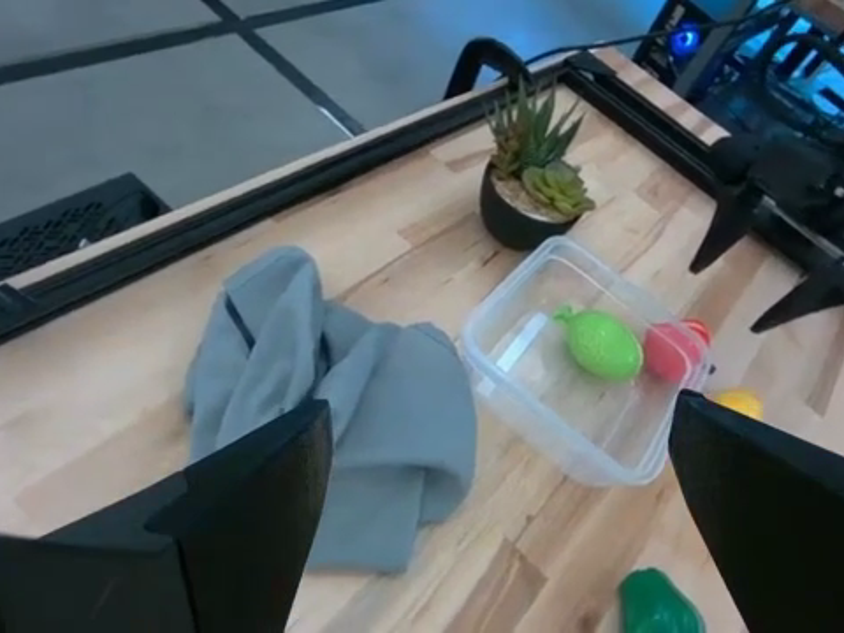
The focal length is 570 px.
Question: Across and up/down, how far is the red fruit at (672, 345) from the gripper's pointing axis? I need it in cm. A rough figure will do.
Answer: right 18 / down 13

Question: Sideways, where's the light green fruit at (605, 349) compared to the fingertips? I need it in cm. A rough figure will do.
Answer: right 12

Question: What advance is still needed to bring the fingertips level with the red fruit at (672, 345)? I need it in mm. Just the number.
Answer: 354

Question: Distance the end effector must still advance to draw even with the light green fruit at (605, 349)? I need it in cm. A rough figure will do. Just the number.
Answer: 34

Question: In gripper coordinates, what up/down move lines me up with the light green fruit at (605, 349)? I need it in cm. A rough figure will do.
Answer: down 13

